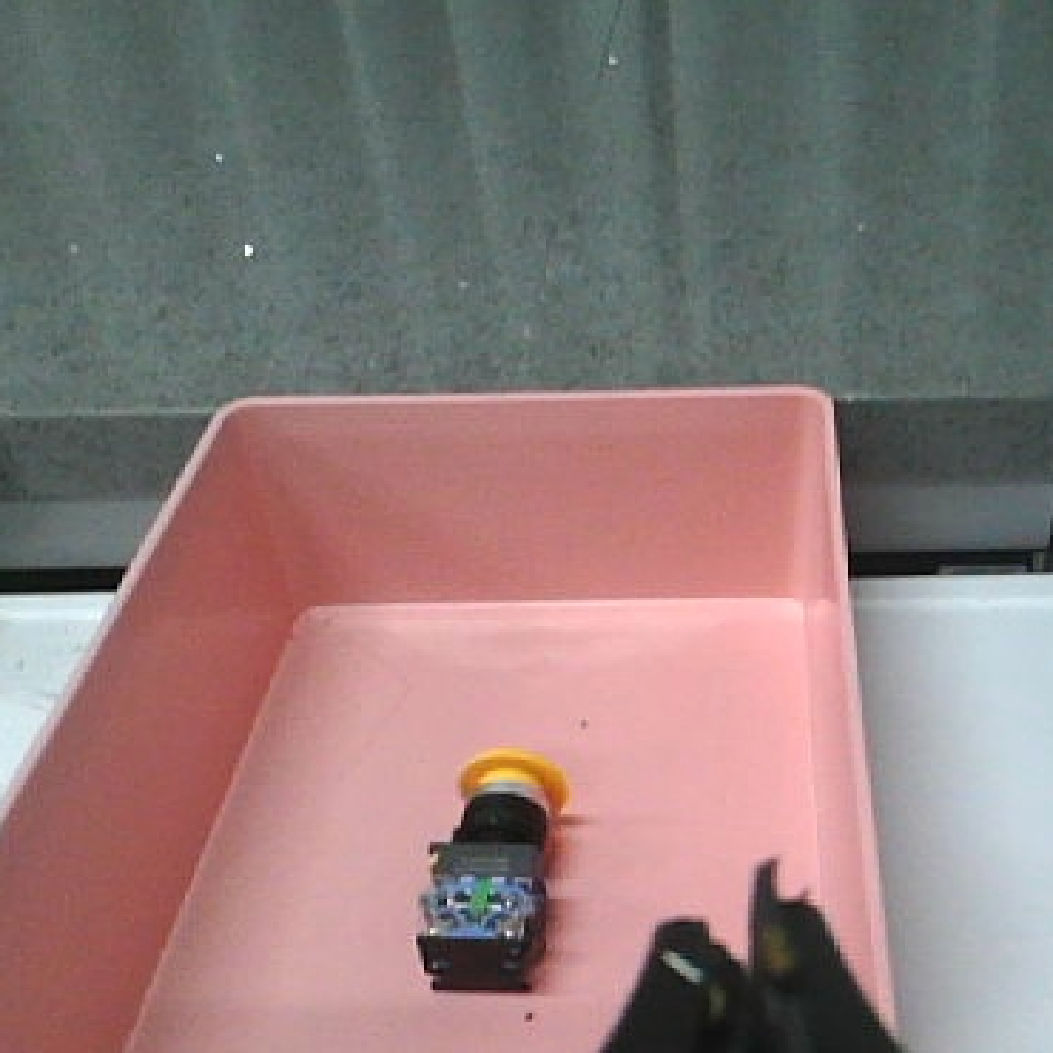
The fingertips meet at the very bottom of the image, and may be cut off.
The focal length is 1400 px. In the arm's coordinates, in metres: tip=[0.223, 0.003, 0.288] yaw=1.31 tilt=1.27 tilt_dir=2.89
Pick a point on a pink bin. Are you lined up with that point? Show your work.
Pink bin: pixel (166, 1048)
Going straight down, the gripper lands: below the image
Error right in the image ≈ -0.190 m
Error up in the image ≈ 0.196 m
Image right, in the arm's axes = (cos(yaw), sin(yaw)) = (cos(1.31), sin(1.31)) = (0.258, 0.966)
Image up, in the arm's axes = (-sin(yaw), cos(yaw)) = (-0.966, 0.258)
Move = error right * image right + error up * image up = -0.190 * (0.258, 0.966) + 0.196 * (-0.966, 0.258) = (-0.238, -0.133) m
Goal = tip + move = (0.223, 0.003) + (-0.238, -0.133) = (-0.015, -0.130) m
Distance to move = sqrt((-0.238)^2 + (-0.133)^2) = 0.273 m
Lined up (within 0.02 m)? 0.273 >= 0.02, so no
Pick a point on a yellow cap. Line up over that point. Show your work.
Yellow cap: pixel (508, 764)
Going straight down, the gripper lands: below the image
Error right in the image ≈ -0.089 m
Error up in the image ≈ 0.284 m
Image right, in the arm's axes = (cos(yaw), sin(yaw)) = (cos(1.31), sin(1.31)) = (0.258, 0.966)
Image up, in the arm's axes = (-sin(yaw), cos(yaw)) = (-0.966, 0.258)
Move = error right * image right + error up * image up = -0.089 * (0.258, 0.966) + 0.284 * (-0.966, 0.258) = (-0.297, -0.013) m
Goal = tip + move = (0.223, 0.003) + (-0.297, -0.013) = (-0.074, -0.010) m
Distance to move = sqrt((-0.297)^2 + (-0.013)^2) = 0.297 m
Lined up to begin with (within 0.02 m)? 0.297 >= 0.02, so no
